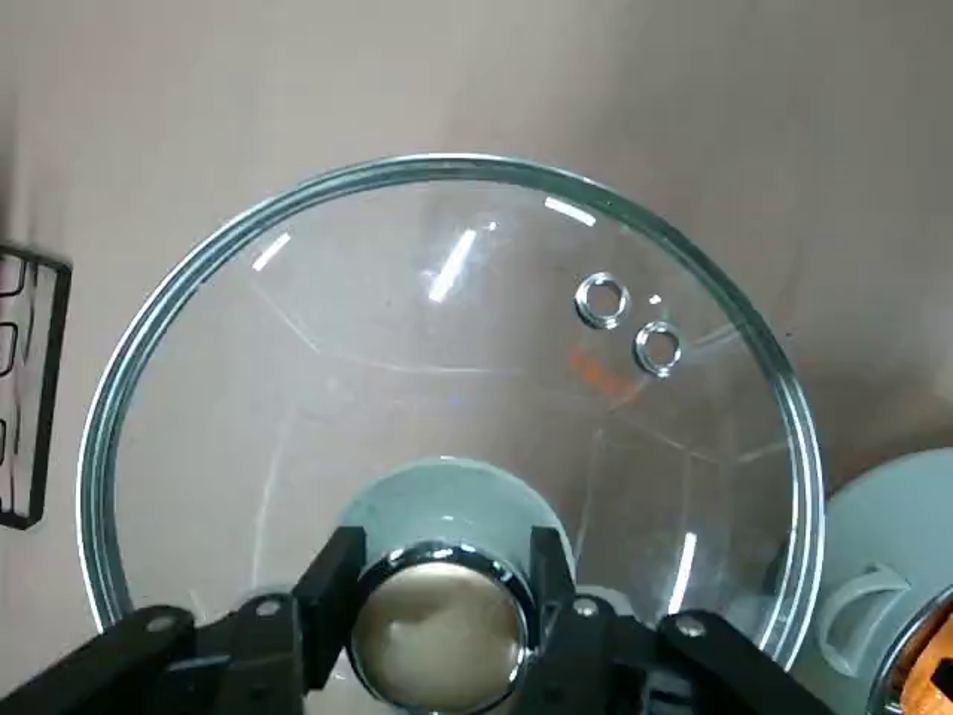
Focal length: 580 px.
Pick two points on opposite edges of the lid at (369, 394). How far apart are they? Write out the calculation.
Physical size ≈ 20.4 cm
Endpoints: (103, 379), (810, 421)
Size in the image = √((810 - 103)² + (421 - 379)²) = 708 px
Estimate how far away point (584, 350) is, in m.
0.206
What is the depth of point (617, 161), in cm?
40.4
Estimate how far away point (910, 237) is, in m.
0.413
